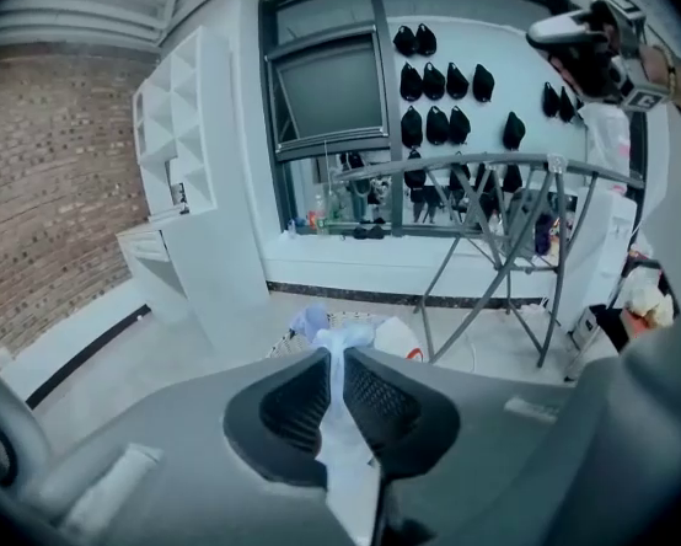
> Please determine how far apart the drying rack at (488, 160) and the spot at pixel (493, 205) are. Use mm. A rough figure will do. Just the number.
991
